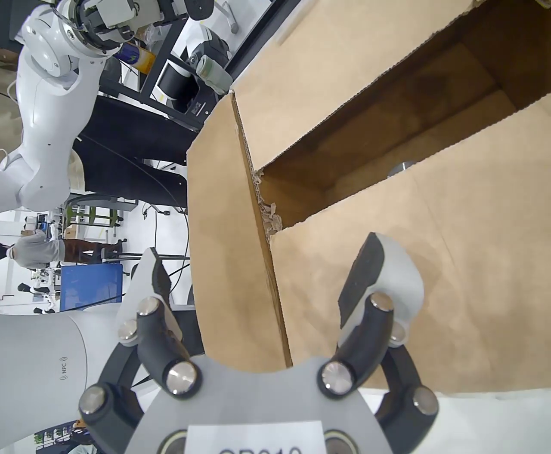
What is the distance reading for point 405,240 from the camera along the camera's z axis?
0.114m

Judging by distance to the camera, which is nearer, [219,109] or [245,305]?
[245,305]

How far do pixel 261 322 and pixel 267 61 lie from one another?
0.256m

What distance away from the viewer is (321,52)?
0.532 ft

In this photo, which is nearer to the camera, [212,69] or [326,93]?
[326,93]

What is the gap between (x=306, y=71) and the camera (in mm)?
172

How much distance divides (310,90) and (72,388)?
56.7 cm

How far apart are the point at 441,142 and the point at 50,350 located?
2.154 feet

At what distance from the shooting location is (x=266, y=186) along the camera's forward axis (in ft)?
0.708

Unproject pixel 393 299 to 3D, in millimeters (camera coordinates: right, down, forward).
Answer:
(46, 27, 75)

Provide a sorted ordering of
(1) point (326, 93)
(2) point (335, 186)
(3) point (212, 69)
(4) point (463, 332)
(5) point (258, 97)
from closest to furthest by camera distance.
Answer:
(4) point (463, 332)
(1) point (326, 93)
(5) point (258, 97)
(2) point (335, 186)
(3) point (212, 69)

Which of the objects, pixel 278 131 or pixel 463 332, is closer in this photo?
pixel 463 332

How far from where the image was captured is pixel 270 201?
0.693ft

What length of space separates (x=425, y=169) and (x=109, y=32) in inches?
12.77

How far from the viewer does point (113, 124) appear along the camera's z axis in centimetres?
63.1

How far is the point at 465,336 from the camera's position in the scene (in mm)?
92

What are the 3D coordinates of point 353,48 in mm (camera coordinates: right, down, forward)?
(62, -131, 143)

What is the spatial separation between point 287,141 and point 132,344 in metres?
0.173

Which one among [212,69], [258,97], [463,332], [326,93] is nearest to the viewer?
[463,332]

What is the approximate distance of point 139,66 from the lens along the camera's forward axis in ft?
1.712

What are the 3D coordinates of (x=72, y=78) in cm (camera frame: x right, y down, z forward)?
(-29.7, -22.7, 29.0)

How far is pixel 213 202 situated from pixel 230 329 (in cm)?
13.9

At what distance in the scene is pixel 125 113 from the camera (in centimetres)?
65.6
